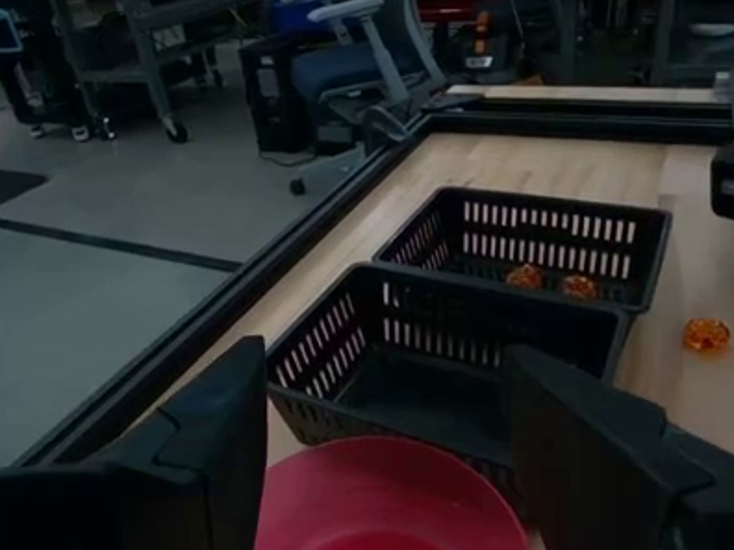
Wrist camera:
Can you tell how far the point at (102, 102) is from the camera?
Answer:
~3.66 m
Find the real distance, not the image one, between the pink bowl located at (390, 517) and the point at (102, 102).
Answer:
~3.96 m
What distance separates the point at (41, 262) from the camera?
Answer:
~2.31 m
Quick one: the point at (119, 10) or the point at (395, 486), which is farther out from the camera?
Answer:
the point at (119, 10)
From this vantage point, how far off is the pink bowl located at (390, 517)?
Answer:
~0.25 m
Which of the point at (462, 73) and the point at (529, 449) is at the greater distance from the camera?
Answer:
the point at (462, 73)
